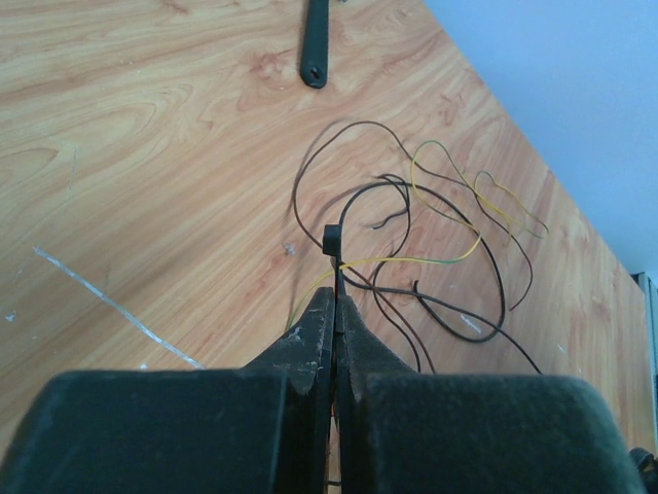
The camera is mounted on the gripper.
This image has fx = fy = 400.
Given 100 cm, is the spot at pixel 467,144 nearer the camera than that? yep
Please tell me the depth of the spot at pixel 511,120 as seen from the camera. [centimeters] 57.3 cm
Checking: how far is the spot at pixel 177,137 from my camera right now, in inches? 9.1 in
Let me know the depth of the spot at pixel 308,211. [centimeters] 27.1 cm
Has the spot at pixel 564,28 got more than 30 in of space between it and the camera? nope
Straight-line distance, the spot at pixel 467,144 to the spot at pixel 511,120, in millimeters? 169 mm
